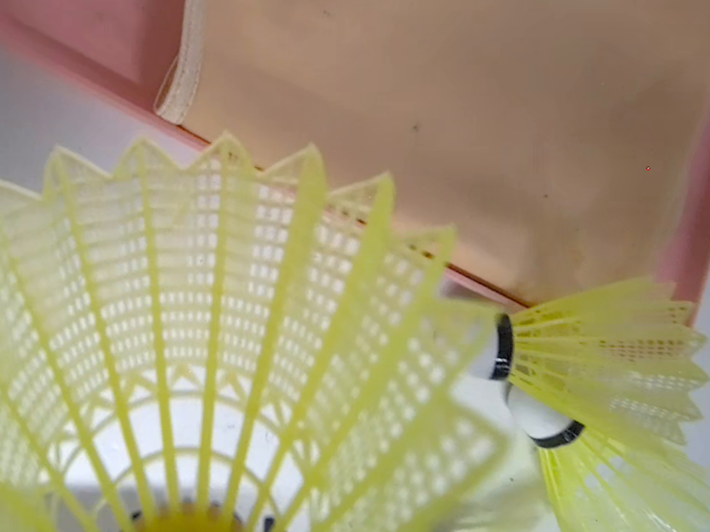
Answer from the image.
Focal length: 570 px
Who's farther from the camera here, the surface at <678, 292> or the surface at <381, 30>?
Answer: the surface at <678, 292>
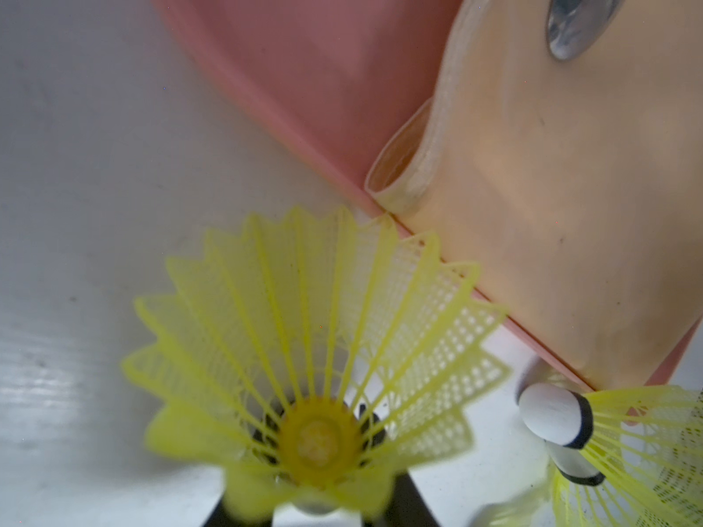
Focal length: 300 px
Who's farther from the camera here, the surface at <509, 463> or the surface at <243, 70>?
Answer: the surface at <509, 463>
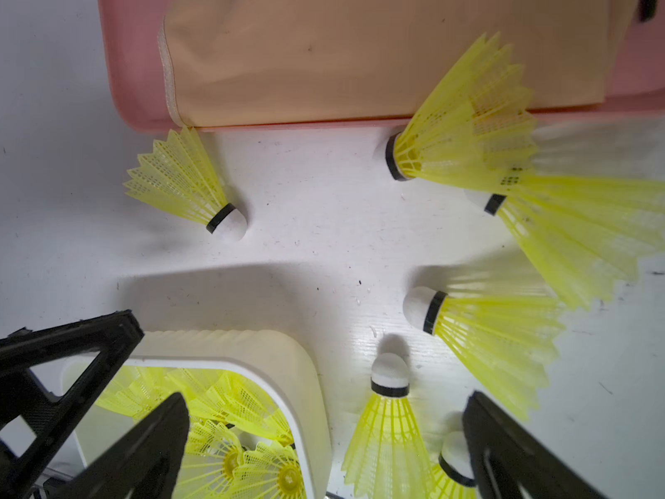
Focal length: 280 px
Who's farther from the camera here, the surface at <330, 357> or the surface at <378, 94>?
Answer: the surface at <330, 357>
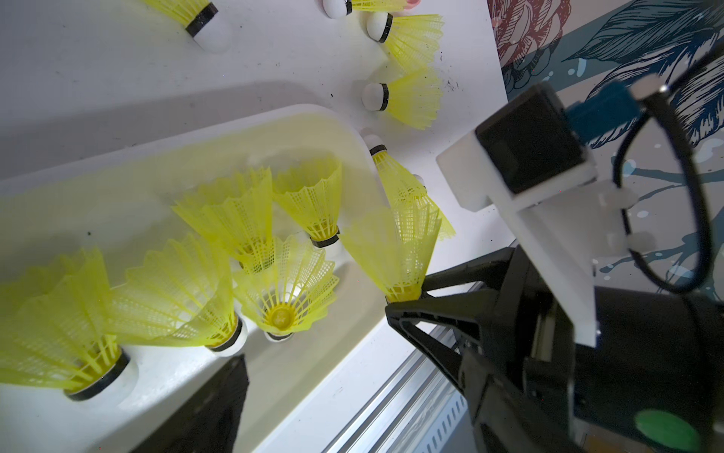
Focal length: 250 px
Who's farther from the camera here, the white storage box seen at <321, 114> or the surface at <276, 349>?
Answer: the surface at <276, 349>
